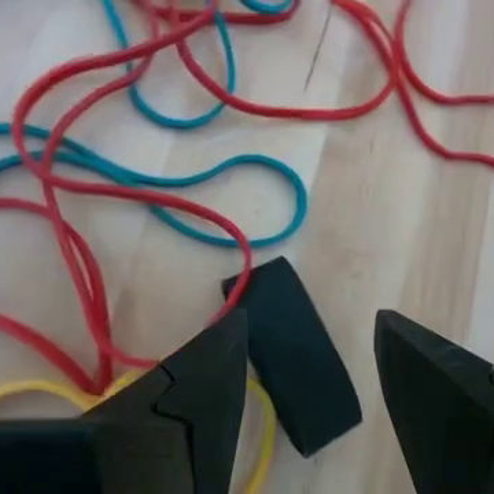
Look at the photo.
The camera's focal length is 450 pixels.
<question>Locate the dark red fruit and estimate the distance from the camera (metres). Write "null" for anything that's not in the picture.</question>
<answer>null</answer>
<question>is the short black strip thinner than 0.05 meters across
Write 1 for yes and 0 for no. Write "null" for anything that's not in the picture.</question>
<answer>1</answer>
